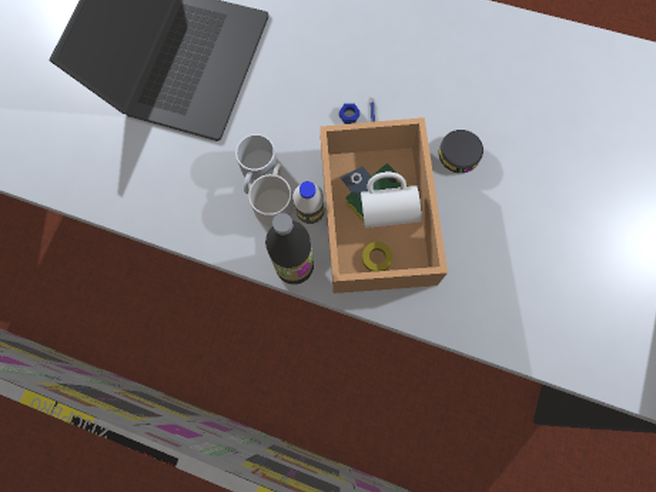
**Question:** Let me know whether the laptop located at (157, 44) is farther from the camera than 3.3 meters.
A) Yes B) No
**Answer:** B

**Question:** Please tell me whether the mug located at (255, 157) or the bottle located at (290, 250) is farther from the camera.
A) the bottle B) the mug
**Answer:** B

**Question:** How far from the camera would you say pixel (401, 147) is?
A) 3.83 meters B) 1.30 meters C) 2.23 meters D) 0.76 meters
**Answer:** B

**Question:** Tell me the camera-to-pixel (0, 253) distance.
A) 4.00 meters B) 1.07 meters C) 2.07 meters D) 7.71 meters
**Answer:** C

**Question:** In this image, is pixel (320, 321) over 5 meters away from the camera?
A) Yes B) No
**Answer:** B

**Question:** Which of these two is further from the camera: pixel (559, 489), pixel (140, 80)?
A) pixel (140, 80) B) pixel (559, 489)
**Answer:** B

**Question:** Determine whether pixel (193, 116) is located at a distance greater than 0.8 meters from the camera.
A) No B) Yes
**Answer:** B

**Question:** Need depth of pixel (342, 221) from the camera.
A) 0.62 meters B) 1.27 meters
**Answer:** B

